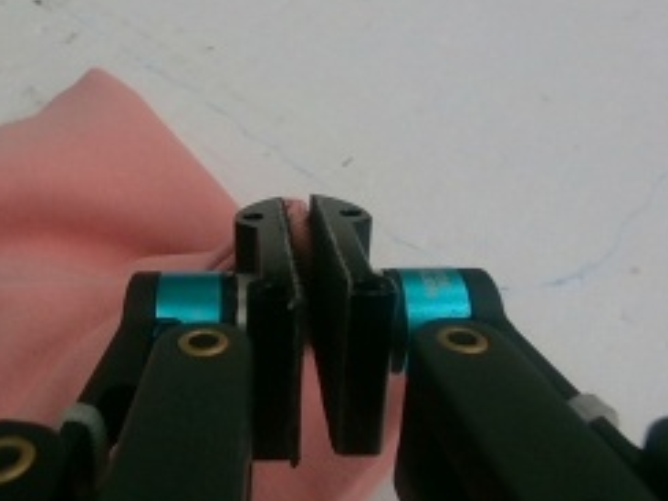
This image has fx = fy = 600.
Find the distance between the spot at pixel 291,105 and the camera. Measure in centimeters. 20.7
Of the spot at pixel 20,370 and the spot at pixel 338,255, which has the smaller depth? spot at pixel 338,255
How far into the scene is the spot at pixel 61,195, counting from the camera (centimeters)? 16.3
